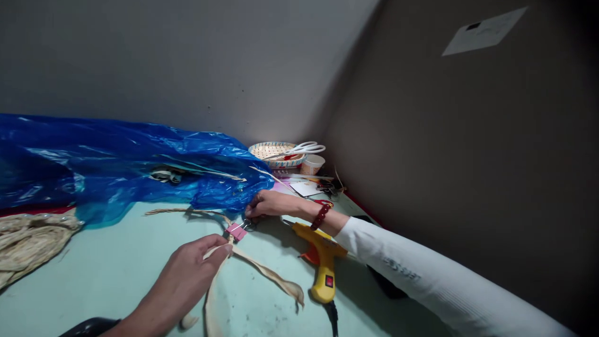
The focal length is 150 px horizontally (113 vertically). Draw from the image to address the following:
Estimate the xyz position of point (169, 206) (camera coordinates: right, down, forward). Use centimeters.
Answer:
(-25.8, 10.0, 26.3)

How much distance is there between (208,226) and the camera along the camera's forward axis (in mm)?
250

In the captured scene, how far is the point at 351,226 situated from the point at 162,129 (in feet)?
1.345

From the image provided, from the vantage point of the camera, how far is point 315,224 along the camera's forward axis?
0.667 ft

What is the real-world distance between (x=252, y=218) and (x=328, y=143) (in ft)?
1.237

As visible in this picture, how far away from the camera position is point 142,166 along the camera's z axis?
0.267 m

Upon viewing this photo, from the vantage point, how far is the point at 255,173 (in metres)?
0.353

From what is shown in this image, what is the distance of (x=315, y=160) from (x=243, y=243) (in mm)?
315

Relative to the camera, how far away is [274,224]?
288 millimetres

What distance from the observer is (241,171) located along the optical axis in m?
0.370

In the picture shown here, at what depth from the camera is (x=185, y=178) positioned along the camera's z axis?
36.5 cm

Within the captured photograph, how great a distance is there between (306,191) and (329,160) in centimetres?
18.0

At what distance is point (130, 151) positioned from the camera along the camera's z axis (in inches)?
10.00

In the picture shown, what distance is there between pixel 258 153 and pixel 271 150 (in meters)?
0.053

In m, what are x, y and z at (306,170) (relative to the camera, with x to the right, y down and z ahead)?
(0.021, 0.008, 0.463)

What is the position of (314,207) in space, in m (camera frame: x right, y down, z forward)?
(0.020, 0.074, 0.213)

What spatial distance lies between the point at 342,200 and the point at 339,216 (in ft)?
0.707

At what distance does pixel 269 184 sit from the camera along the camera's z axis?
30.4 centimetres
